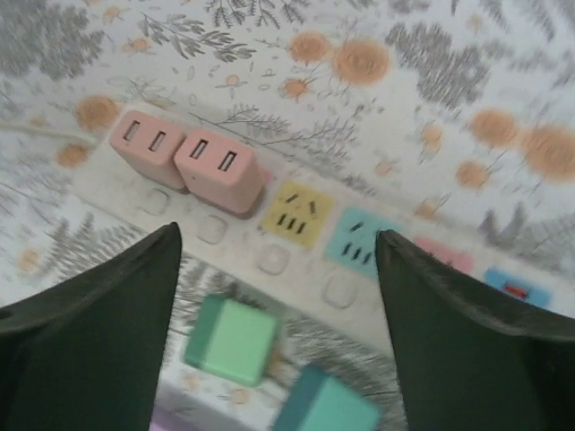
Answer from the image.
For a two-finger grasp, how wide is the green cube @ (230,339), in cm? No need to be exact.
5 centimeters
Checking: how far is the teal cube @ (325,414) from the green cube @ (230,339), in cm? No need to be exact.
6 centimeters
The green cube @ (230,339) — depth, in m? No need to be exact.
0.25 meters
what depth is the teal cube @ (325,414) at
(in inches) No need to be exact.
9 inches
